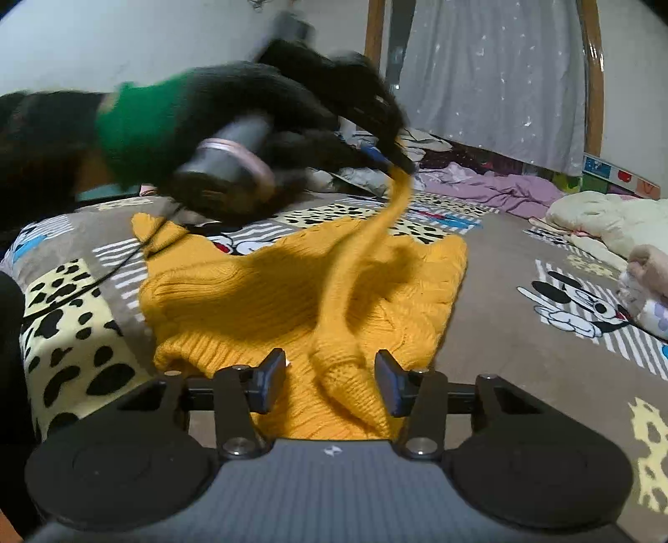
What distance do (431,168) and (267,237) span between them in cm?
116.9

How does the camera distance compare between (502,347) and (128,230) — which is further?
(128,230)

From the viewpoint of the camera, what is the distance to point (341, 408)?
143mm

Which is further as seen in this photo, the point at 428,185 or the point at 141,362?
the point at 428,185

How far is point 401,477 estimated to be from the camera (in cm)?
4.7

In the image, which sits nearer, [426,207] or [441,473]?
[441,473]

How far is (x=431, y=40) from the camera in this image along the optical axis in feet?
4.45

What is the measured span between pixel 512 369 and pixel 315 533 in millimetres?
232

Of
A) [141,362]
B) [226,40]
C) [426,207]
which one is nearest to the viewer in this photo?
[141,362]

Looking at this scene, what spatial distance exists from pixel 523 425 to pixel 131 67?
2093 mm

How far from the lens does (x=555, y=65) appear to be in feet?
3.25

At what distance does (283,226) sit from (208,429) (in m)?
0.40

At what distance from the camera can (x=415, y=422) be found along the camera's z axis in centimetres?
6.5

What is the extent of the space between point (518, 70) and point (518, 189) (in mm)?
766

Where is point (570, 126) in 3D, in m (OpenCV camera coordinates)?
(1.228, -0.796, 1.080)

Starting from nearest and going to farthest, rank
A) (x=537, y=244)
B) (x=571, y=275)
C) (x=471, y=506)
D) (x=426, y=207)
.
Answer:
(x=471, y=506) → (x=571, y=275) → (x=537, y=244) → (x=426, y=207)

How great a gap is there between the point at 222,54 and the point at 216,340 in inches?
89.10

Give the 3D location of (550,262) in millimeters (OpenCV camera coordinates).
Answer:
(440, -40, 509)

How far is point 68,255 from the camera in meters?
0.32

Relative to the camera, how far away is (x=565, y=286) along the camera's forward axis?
393 mm

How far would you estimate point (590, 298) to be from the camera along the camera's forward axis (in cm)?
35.8

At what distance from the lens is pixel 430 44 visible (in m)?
1.37

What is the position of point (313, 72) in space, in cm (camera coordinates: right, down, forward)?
(-1.1, -13.5, 16.7)
